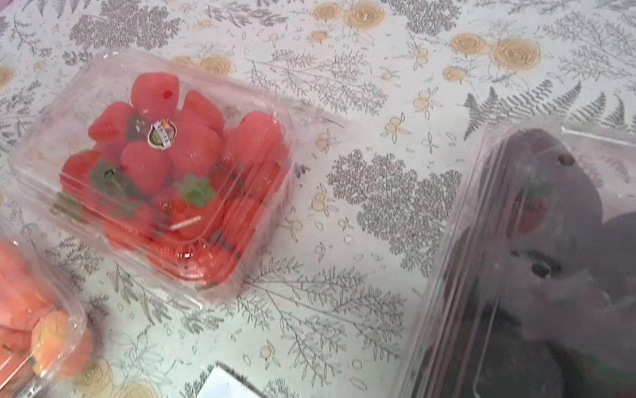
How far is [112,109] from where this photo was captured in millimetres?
299

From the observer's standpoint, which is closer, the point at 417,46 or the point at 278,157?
the point at 278,157

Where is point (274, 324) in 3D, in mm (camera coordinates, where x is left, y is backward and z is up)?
(33, -278, -86)

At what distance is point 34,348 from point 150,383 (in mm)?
81

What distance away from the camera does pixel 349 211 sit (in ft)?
1.065

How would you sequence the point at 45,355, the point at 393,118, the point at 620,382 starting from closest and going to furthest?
1. the point at 620,382
2. the point at 45,355
3. the point at 393,118

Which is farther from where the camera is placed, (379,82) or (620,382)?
(379,82)

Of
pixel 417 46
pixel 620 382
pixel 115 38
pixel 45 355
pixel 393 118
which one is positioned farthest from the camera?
pixel 115 38

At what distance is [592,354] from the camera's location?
19.3 cm

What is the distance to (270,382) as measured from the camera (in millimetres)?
259

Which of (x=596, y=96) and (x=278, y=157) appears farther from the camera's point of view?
(x=596, y=96)

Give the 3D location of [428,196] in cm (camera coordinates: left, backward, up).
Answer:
(-8.4, -33.0, 0.1)

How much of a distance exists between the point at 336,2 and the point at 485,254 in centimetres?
34.3

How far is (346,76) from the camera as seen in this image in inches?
15.74

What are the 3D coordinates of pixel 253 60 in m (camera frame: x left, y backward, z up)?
(0.072, -0.418, 0.139)

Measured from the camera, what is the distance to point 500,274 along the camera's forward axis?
0.677 ft

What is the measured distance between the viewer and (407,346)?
0.272 metres

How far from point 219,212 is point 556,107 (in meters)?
0.296

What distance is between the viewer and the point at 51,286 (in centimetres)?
23.7

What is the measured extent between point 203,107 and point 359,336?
7.97 inches

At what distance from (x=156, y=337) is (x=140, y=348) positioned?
1.4 centimetres

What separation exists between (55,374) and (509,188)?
0.957 ft

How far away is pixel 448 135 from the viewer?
0.360 meters
